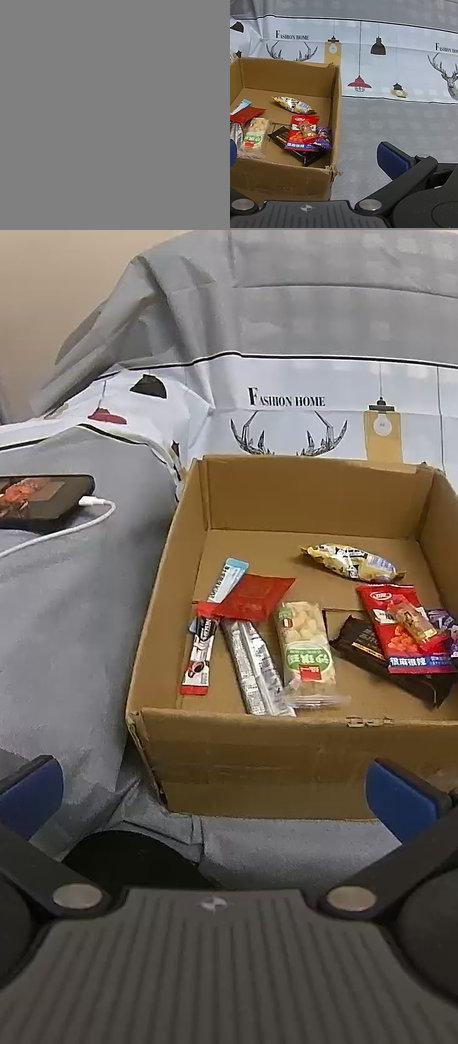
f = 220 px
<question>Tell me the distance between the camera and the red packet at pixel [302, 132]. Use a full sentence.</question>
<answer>The camera sees the red packet at pixel [302, 132] at a depth of 451mm.</answer>
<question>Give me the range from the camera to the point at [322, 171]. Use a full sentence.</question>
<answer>From where the picture was taken, the point at [322, 171] is about 293mm away.</answer>
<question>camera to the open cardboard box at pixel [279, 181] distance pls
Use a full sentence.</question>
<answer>In camera coordinates, the open cardboard box at pixel [279, 181] has a depth of 307mm.</answer>
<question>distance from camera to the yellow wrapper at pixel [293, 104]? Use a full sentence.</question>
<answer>The camera is separated from the yellow wrapper at pixel [293, 104] by 539mm.</answer>
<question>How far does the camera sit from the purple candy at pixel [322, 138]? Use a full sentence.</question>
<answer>The camera is separated from the purple candy at pixel [322, 138] by 421mm.</answer>
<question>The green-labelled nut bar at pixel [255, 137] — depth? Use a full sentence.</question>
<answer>From the viewpoint of this photo, the green-labelled nut bar at pixel [255, 137] is 416mm away.</answer>
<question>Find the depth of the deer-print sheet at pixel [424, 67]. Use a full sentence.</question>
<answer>Looking through the camera, the deer-print sheet at pixel [424, 67] is about 780mm away.</answer>
